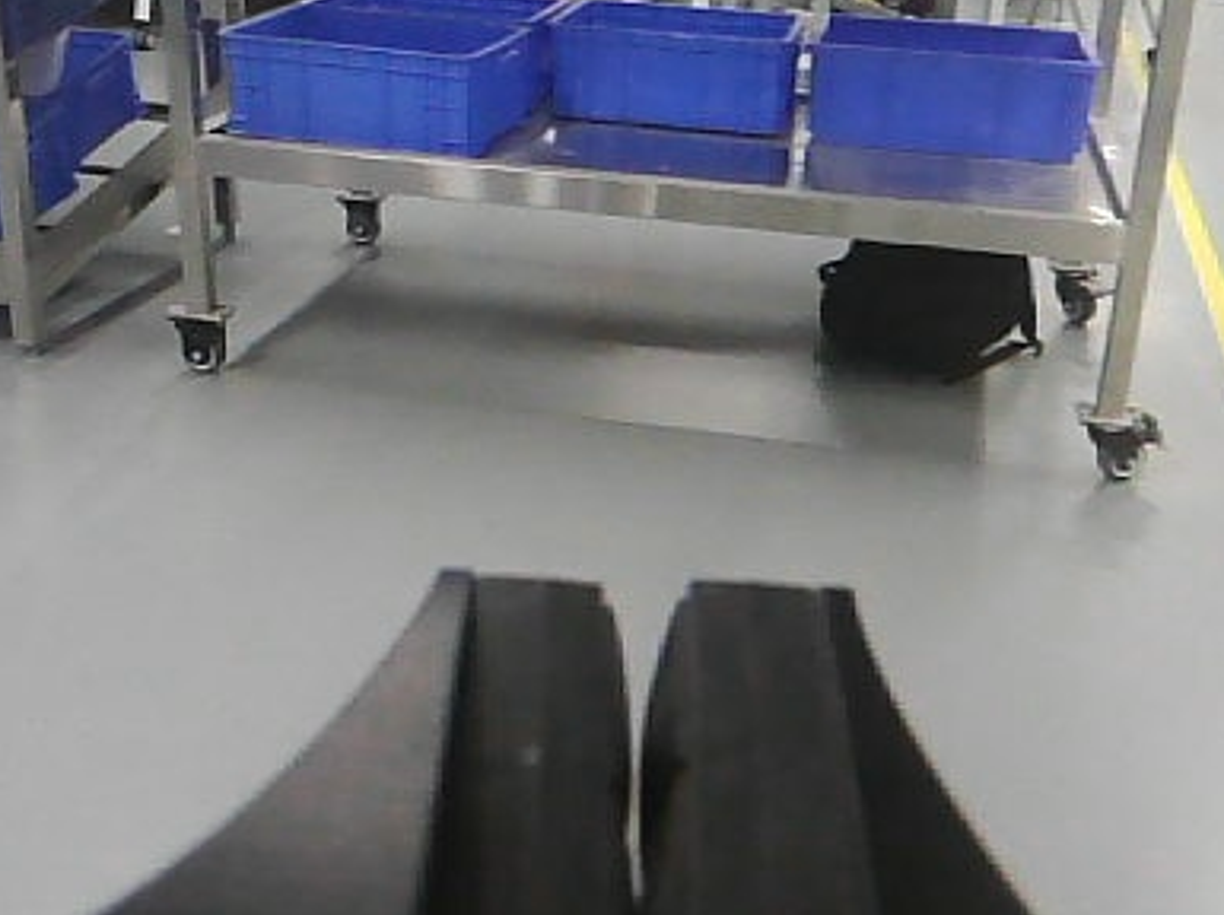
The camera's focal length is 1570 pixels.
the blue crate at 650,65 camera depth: 2.56 m.
